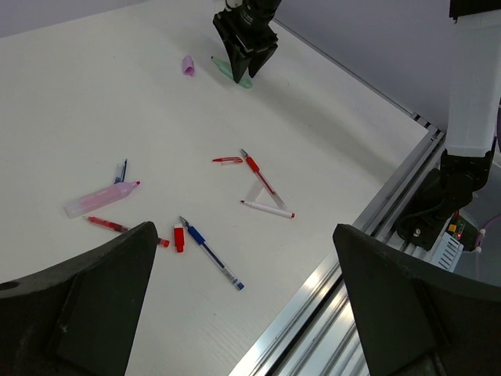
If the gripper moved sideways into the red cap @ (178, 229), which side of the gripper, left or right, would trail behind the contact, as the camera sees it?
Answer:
Right
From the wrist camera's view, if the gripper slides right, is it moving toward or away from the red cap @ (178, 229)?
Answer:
Away from
